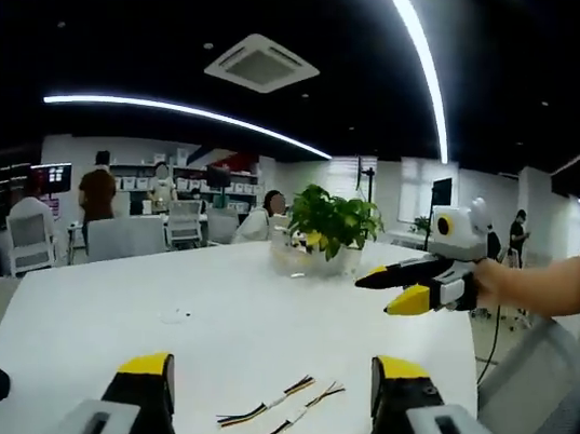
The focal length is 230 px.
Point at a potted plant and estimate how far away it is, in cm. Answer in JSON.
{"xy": [336, 224], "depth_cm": 78.4}
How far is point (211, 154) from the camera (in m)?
5.544
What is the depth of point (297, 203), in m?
0.871
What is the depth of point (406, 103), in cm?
243.1
